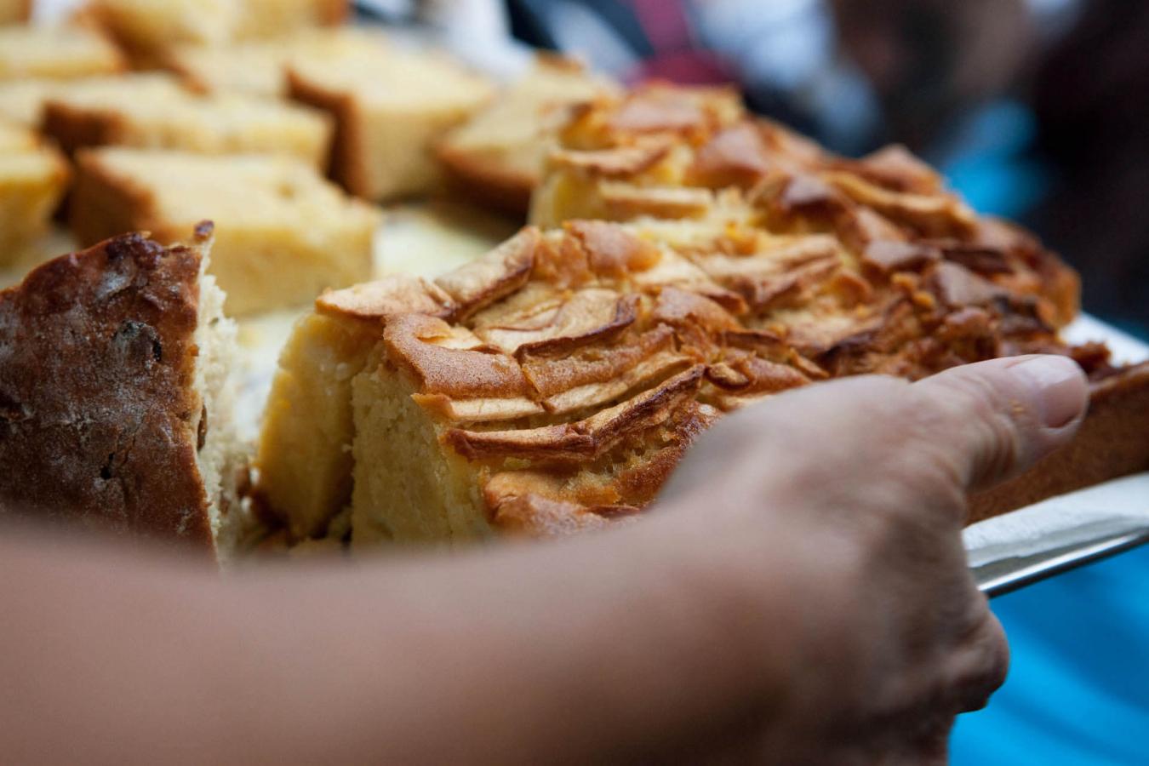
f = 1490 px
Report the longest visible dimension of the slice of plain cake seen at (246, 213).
approx. 0.090 metres
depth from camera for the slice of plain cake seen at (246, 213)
approx. 0.434 metres
